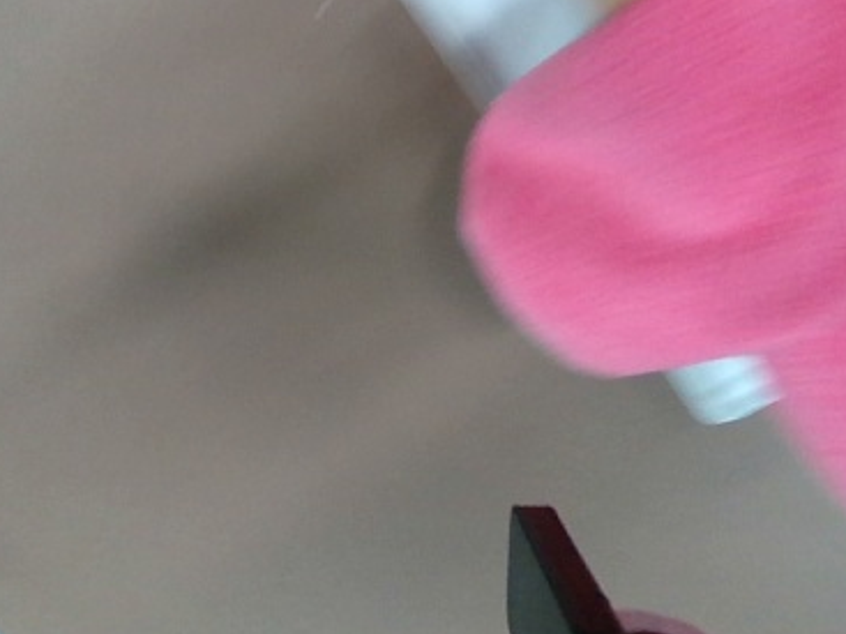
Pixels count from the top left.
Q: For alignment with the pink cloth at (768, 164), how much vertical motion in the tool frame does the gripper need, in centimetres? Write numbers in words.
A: Up: six centimetres.
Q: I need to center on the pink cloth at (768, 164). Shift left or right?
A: Right.
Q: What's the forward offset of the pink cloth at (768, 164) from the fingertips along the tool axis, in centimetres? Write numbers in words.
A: Nine centimetres.
